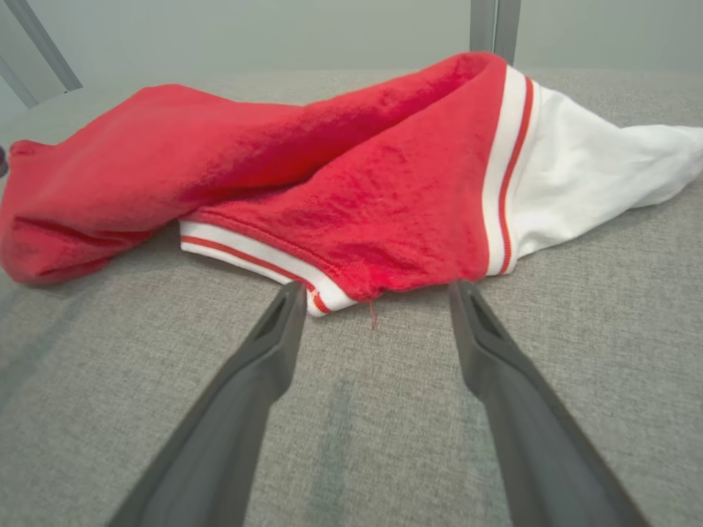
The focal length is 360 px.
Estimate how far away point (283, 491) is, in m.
0.117
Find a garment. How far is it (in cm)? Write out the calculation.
Location: (392, 187)
Edge pixels: (344, 94), (367, 300)
Span in pixels = sqrt((367 - 344)**2 + (300 - 94)**2) = 207 px
True span ~ 8.9 cm
Depth = focal length * true span / span in pixels = 360 * 8.9 / 207 = 15.5 cm
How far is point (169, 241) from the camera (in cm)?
20.0
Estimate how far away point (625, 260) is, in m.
0.148
